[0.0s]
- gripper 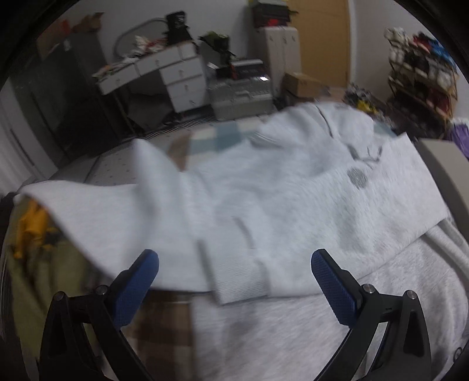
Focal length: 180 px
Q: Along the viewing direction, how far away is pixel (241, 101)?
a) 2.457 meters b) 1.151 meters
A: b
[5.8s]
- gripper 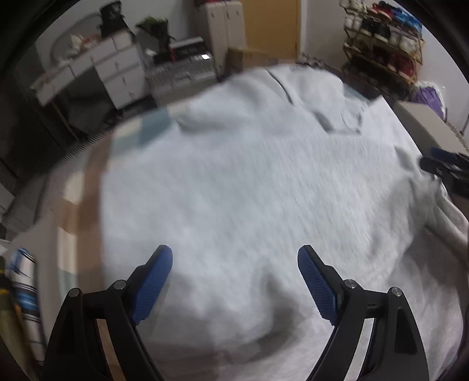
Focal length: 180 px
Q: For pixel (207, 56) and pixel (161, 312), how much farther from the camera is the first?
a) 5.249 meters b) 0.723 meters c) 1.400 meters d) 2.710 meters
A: b
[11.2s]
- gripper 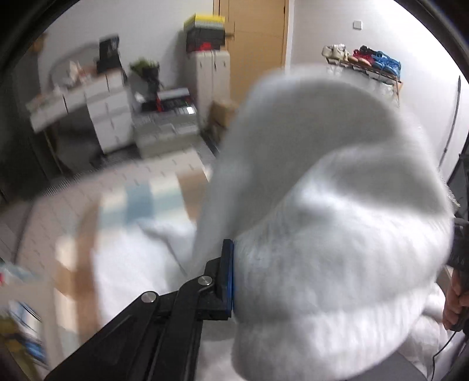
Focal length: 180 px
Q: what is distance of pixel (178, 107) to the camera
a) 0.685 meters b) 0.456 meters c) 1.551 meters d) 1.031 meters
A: d
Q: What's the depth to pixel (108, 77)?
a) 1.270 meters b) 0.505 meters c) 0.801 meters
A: c
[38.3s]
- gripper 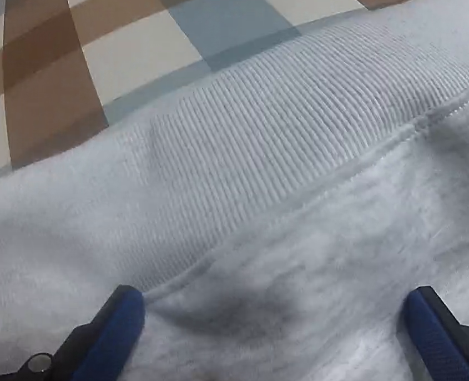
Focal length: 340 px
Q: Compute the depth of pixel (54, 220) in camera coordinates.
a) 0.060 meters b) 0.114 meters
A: b
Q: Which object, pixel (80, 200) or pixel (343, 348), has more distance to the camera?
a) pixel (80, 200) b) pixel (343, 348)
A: a
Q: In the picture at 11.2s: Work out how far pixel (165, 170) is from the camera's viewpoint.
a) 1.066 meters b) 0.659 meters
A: a
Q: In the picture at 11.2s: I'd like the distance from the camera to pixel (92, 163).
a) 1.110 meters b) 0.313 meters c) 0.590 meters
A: a
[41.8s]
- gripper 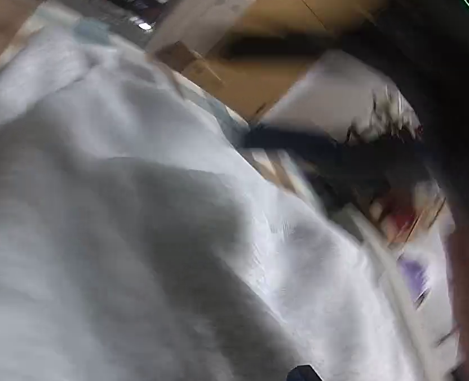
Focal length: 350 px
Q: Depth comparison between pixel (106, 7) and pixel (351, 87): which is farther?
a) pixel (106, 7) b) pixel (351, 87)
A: b
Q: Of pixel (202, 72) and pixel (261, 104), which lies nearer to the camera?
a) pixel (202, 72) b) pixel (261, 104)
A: a
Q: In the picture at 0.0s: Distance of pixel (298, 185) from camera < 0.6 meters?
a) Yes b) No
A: a
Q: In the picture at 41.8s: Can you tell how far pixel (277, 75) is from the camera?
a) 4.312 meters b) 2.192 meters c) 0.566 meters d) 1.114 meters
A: b
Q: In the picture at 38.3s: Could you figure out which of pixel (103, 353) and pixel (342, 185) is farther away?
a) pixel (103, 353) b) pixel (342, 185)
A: b
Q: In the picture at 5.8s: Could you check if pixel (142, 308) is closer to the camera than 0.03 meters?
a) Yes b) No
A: b
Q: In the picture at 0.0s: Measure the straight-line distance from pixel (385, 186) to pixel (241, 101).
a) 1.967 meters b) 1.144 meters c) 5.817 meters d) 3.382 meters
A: b
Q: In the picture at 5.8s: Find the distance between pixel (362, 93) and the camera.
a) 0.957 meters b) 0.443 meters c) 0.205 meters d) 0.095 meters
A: a
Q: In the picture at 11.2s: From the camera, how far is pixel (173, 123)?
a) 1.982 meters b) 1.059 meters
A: b
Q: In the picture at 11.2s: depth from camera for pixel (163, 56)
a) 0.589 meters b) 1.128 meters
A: b
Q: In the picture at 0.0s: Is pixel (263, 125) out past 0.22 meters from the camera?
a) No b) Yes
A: b
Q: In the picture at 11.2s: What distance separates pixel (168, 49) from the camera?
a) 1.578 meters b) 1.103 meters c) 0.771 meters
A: b
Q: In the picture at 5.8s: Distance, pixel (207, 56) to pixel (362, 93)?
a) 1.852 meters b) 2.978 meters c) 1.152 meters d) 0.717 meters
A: c
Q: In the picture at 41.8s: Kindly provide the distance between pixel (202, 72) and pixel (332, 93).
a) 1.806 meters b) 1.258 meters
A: b
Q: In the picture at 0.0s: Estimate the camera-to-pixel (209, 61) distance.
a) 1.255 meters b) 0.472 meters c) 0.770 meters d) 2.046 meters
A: a
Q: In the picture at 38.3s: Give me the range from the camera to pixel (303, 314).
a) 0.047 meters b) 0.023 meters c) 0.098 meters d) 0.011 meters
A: c
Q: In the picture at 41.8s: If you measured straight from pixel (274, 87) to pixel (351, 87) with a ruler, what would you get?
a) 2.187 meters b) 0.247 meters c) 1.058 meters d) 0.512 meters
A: d
